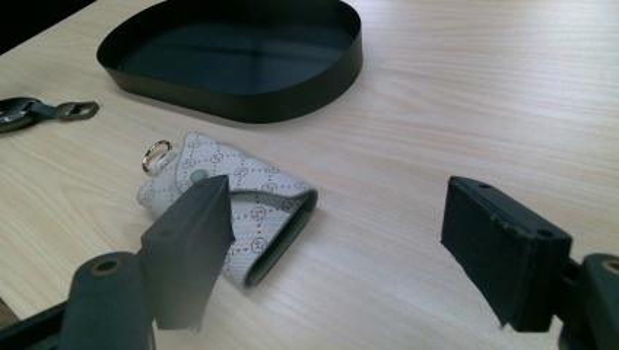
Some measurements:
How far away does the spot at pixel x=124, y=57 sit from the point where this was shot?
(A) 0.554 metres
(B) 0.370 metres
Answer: (B) 0.370 metres
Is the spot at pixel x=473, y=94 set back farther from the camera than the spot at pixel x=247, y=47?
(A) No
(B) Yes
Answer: (A) No
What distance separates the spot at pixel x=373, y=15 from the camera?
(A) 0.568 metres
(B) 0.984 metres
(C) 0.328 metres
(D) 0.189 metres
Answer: (C) 0.328 metres
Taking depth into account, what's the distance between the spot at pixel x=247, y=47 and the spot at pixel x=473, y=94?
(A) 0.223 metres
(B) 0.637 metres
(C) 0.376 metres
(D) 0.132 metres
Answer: (A) 0.223 metres
